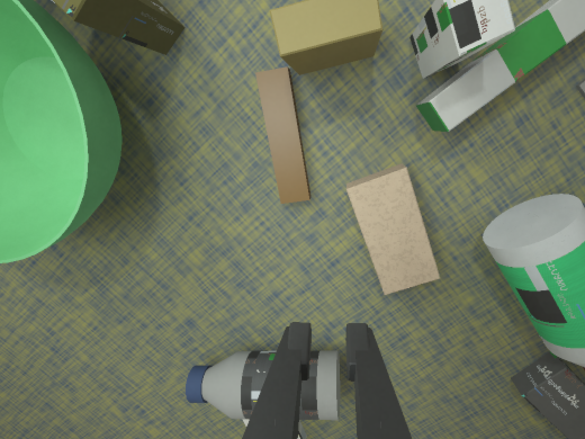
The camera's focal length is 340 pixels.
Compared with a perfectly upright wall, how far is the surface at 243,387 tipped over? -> 54°
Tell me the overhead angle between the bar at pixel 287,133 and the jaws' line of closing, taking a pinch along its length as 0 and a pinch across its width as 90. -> 81°
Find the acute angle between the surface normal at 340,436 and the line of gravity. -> 0°
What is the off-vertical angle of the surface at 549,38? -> 90°
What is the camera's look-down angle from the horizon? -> 72°
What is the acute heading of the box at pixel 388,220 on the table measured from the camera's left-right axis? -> 67°
